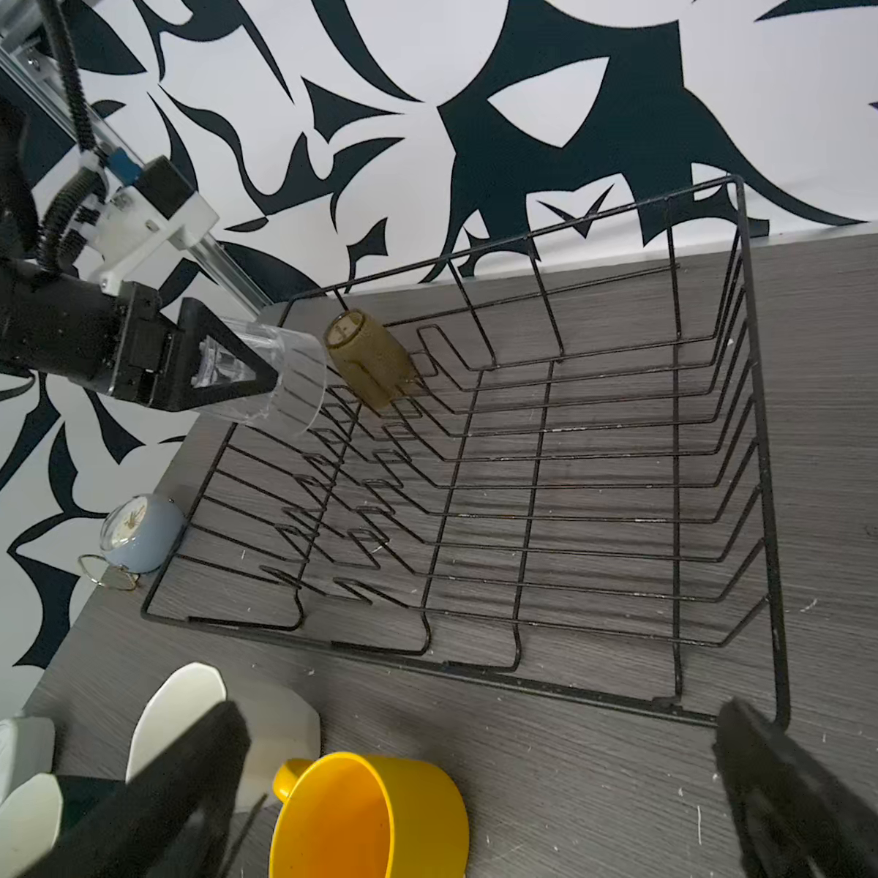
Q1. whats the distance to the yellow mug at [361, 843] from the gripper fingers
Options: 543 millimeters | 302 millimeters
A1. 302 millimeters

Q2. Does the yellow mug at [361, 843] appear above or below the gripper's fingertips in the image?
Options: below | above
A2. below

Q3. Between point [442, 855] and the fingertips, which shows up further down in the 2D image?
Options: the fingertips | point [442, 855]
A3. point [442, 855]

